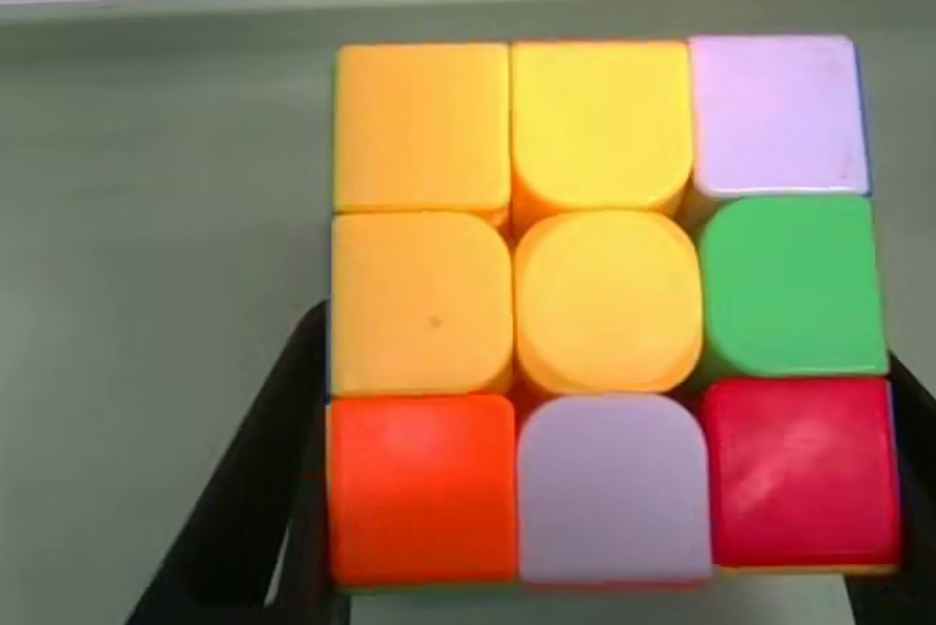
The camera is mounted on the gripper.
Not the length, the width: how wide is the puzzle cube near [799, 431]?
Options: 19 mm | 9 mm | 42 mm | 90 mm
19 mm
How far is the puzzle cube near [799, 431] from me, looking through this camera?
Options: 97 mm | 54 mm
97 mm
